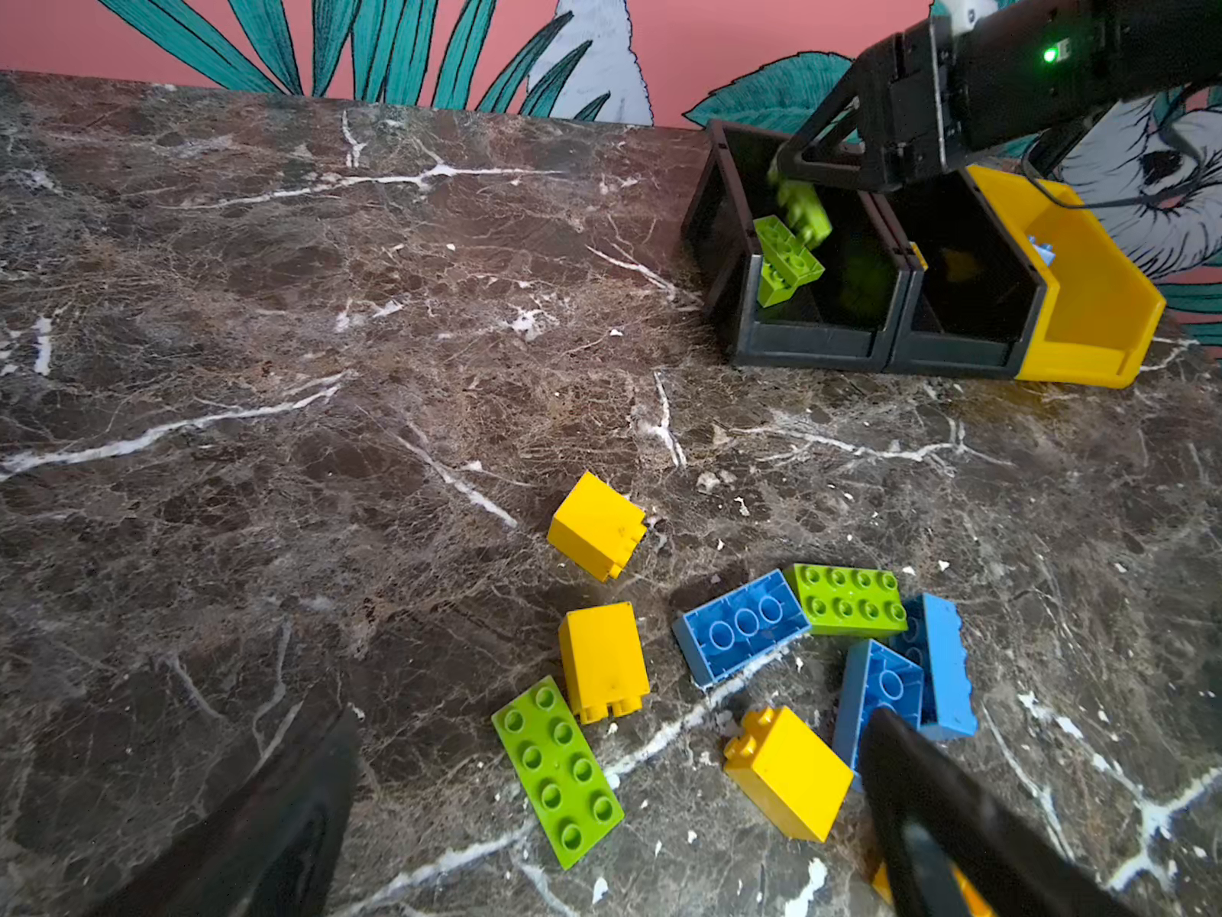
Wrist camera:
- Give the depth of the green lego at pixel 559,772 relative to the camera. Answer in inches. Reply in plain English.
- The green lego at pixel 559,772 is at a depth of 8.8 in.
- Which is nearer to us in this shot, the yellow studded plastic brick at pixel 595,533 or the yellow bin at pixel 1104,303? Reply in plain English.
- Of the yellow studded plastic brick at pixel 595,533 and the yellow bin at pixel 1104,303, the lower depth value goes to the yellow studded plastic brick.
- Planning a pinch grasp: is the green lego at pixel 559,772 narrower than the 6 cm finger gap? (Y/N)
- Y
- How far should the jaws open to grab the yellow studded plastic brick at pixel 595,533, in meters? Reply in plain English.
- The width across the yellow studded plastic brick at pixel 595,533 works out to 0.043 m.
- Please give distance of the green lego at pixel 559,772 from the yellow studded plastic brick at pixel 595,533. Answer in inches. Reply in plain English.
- The distance of the green lego at pixel 559,772 from the yellow studded plastic brick at pixel 595,533 is about 3.9 in.
